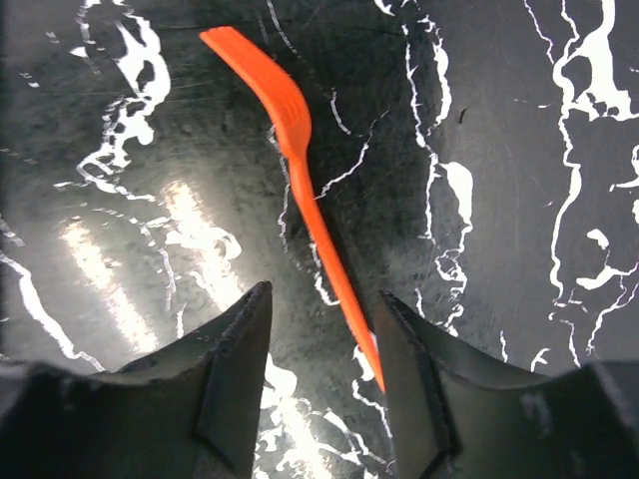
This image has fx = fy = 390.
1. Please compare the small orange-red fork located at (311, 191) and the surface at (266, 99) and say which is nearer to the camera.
the surface at (266, 99)
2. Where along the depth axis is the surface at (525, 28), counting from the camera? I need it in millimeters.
roughly 129 millimeters
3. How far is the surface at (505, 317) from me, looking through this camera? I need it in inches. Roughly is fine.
roughly 7 inches
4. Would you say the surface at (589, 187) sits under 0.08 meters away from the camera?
no
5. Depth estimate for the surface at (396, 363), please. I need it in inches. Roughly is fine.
roughly 4 inches
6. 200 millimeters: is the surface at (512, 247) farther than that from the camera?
no
